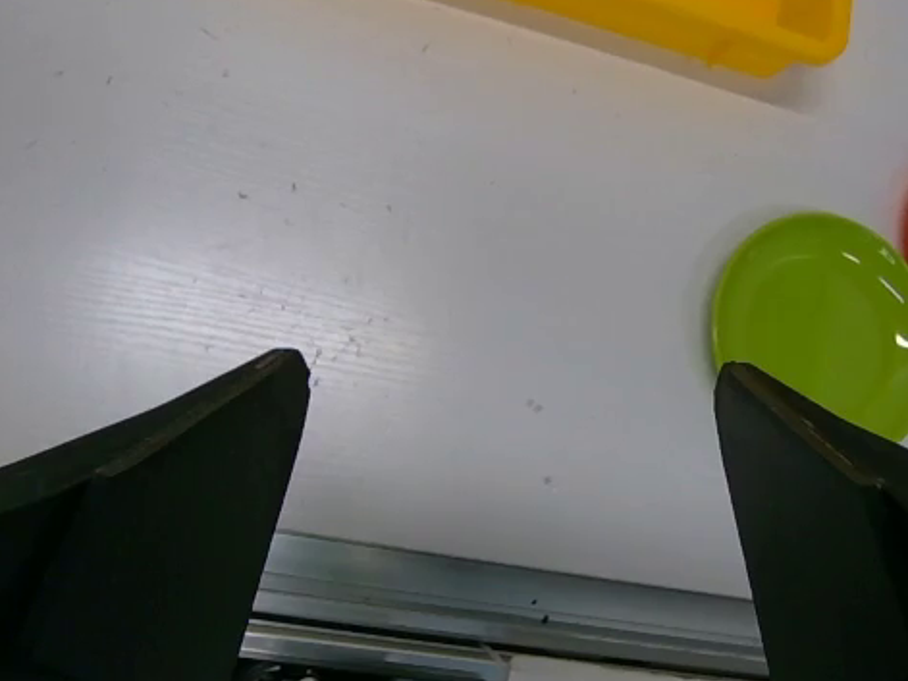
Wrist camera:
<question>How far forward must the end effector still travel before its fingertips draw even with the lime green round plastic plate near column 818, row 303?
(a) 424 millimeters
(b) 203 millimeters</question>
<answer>b</answer>
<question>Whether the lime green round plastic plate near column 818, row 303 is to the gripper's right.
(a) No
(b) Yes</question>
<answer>b</answer>
